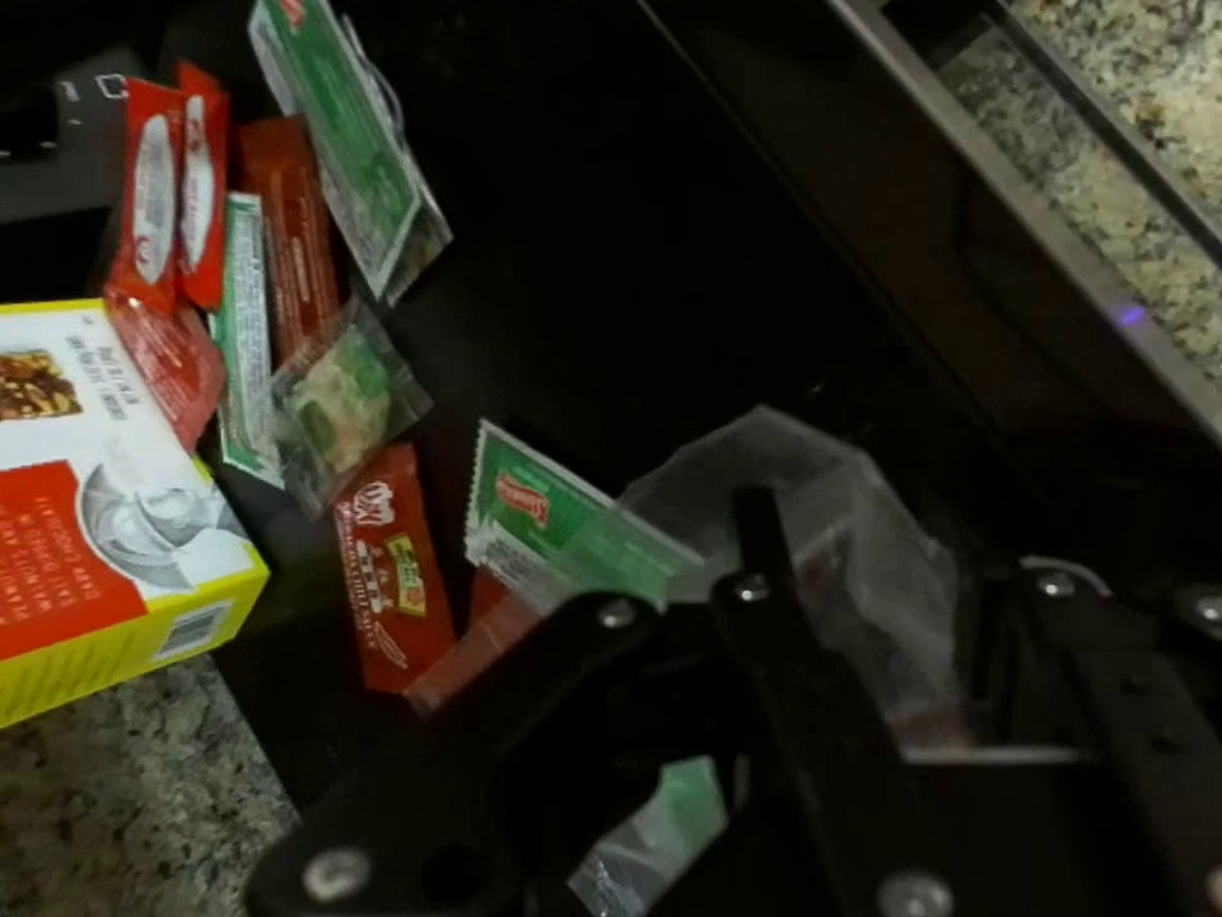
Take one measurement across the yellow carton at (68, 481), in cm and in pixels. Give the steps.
Actual size ≈ 14.9 cm
Edge pixels: (68, 301), (68, 701)
Apparent size = 701 − 301 = 400 px
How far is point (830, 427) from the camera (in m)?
0.200
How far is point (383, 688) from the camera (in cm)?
32.1
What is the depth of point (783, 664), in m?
0.103
